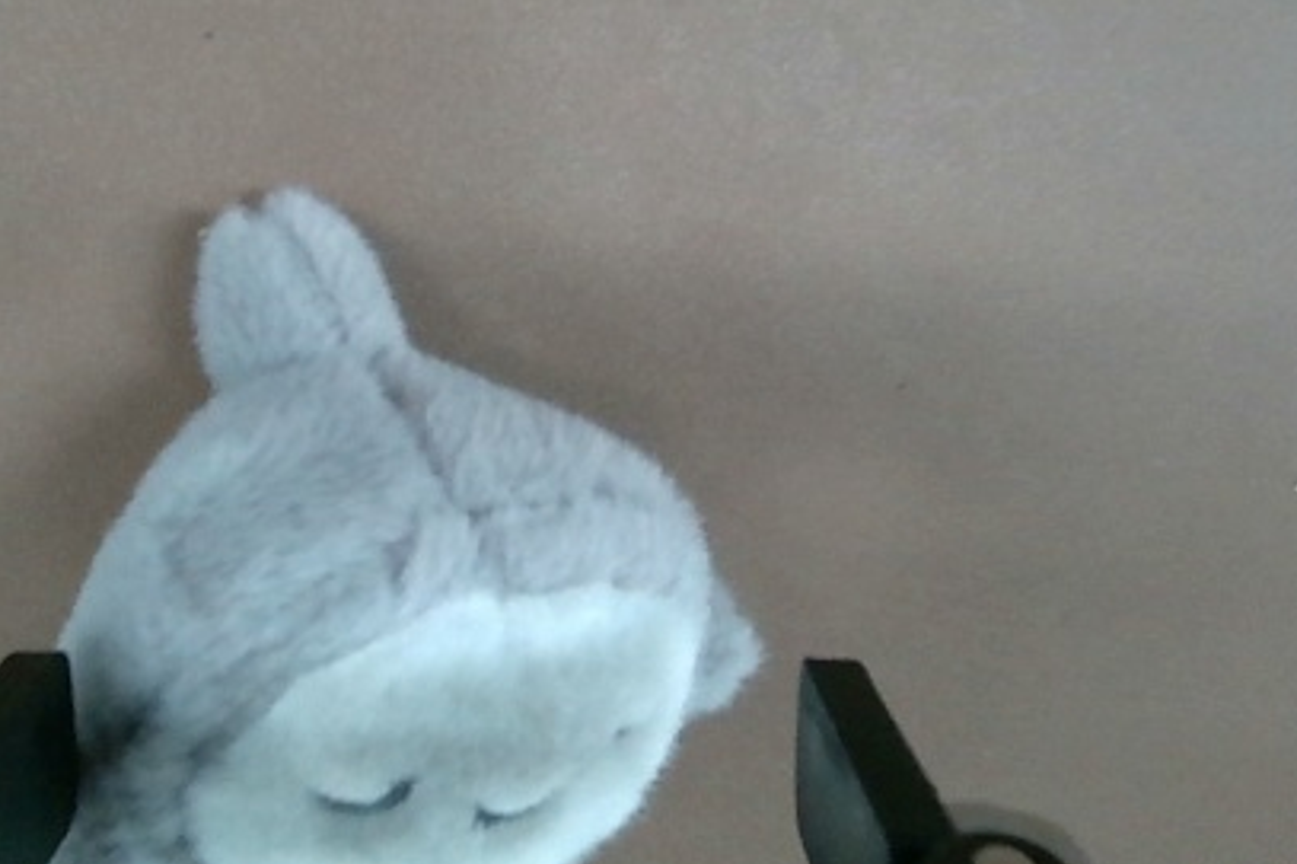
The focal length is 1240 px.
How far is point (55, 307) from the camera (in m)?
0.19
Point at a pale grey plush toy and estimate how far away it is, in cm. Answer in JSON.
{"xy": [399, 632], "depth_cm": 14.0}
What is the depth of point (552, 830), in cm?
15.5
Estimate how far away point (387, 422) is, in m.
0.16
